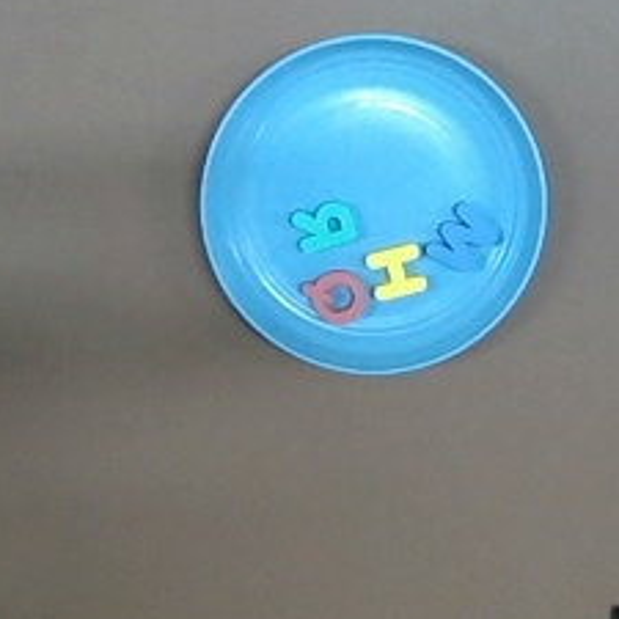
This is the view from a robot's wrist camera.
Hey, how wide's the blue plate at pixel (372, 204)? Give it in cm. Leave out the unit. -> 19.7
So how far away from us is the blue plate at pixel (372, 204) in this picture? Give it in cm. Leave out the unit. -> 62.6
